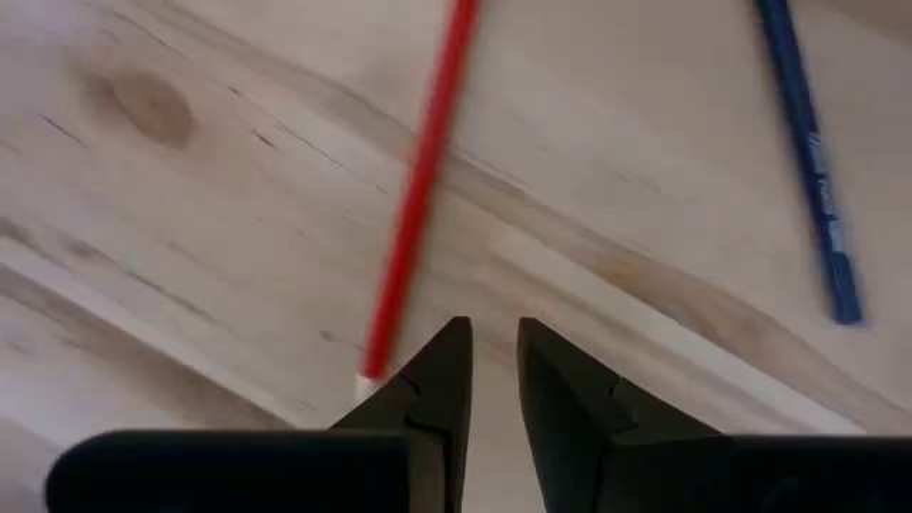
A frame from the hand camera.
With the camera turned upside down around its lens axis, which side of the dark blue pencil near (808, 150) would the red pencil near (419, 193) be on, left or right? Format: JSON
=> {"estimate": "right"}
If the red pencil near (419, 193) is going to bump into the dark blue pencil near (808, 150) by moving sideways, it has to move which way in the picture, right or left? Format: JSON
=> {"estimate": "right"}
